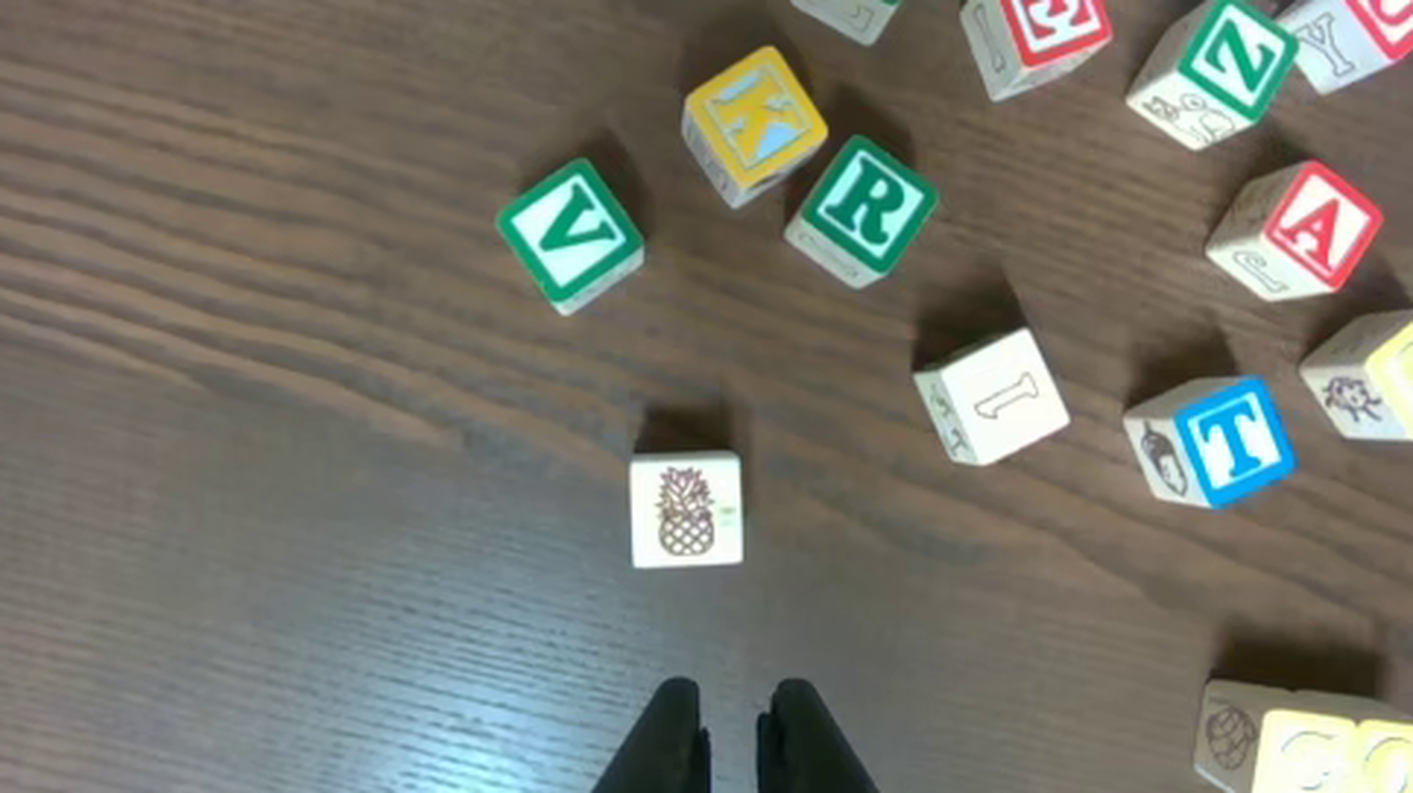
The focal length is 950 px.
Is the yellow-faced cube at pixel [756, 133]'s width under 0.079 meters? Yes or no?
Yes.

